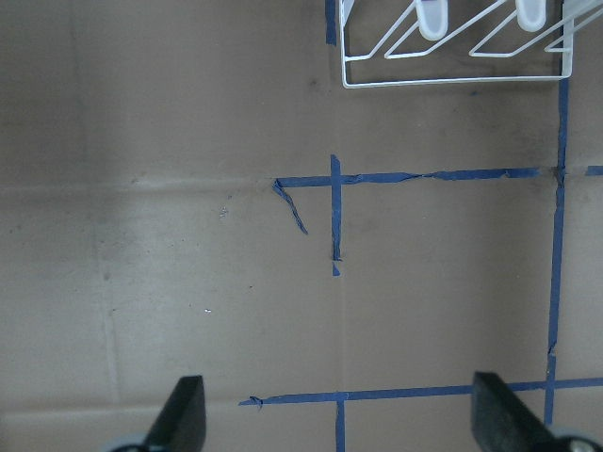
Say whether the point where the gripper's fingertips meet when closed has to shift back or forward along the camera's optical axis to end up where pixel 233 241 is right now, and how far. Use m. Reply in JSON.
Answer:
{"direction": "forward", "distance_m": 0.302}

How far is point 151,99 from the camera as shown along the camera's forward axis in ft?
1.440

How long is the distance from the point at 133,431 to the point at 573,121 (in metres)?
0.582

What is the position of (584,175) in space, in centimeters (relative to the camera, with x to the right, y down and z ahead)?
(29.9, -5.4, 46.4)

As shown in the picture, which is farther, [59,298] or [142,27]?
[59,298]

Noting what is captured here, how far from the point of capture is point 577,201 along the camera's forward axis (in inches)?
18.42

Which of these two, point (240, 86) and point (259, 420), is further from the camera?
point (259, 420)

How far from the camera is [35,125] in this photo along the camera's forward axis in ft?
1.438

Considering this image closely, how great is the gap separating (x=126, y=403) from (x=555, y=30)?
600 mm

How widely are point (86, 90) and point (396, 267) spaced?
365 millimetres

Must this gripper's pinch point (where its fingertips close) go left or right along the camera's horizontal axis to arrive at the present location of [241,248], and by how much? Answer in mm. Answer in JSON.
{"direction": "left", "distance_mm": 77}

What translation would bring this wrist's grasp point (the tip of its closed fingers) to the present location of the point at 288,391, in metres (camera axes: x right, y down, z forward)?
(-0.028, 0.126, 0.328)

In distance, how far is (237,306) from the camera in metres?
0.472

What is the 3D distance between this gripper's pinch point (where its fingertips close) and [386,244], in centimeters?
32.0

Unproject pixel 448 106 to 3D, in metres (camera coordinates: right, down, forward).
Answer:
(0.149, -0.122, 0.450)

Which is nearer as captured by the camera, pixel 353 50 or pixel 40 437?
pixel 353 50

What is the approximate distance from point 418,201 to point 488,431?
1.142 ft

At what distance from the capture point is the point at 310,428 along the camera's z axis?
49.5cm

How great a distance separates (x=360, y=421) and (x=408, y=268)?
183 millimetres

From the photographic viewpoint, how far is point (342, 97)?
44.5 centimetres

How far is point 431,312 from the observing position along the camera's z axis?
480mm

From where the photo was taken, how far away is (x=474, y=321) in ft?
1.586

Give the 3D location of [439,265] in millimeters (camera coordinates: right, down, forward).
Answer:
(147, 42, 473)

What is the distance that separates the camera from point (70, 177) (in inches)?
17.58

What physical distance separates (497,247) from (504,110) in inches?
5.65
